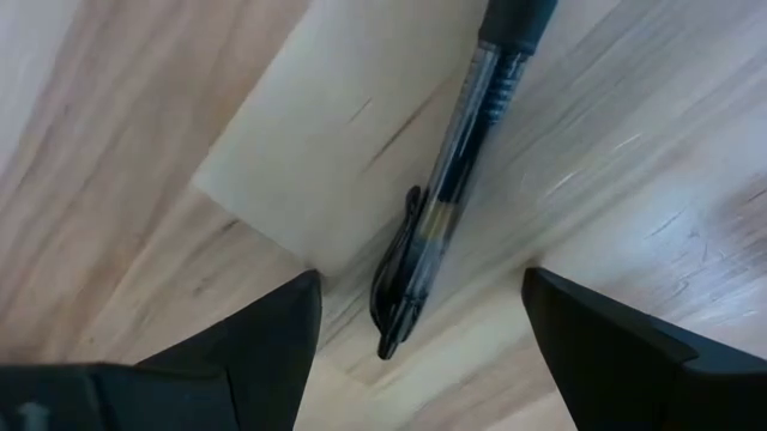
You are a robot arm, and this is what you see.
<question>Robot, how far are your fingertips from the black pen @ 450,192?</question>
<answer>3.7 centimeters</answer>
